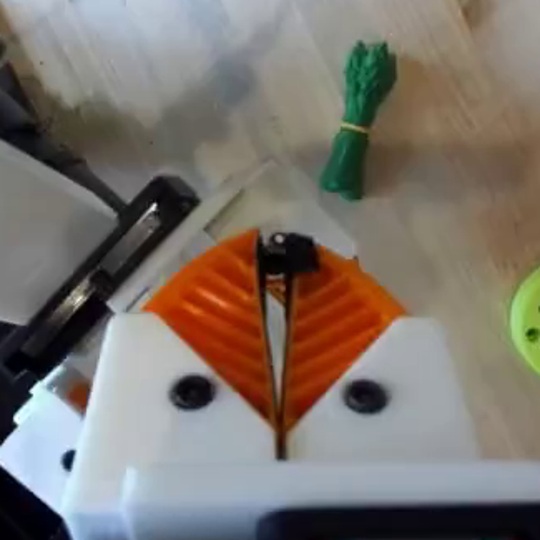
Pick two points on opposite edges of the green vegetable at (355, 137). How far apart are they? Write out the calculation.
Physical size ~ 10.2 cm
Endpoints: (342, 196), (377, 42)
Apparent size = sqrt((377 - 342)**2 + (196 - 42)**2) = 158 px
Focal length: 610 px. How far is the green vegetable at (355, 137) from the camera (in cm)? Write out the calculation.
Depth = focal length * physical size / apparent size = 610 * 10.2 / 158 = 39.4 cm
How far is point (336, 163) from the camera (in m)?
0.41
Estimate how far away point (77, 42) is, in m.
0.44
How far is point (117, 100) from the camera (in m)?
0.44
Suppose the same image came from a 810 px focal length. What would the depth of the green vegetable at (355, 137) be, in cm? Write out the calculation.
Depth = focal length * physical size / apparent size = 810 * 10.2 / 158 = 52.3 cm
